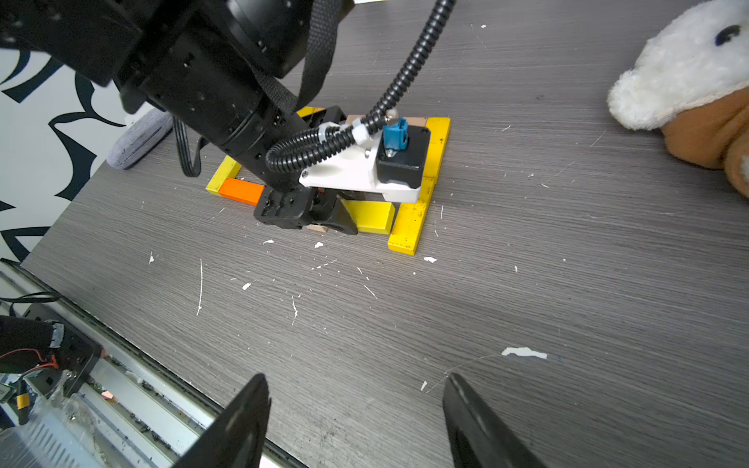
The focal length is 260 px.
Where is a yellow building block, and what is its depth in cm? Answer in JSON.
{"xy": [412, 211], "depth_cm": 28.8}
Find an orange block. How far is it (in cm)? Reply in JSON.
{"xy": [240, 190], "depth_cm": 38.4}
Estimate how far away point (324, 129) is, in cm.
17.4
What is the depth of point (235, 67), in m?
0.151
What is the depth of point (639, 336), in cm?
20.3
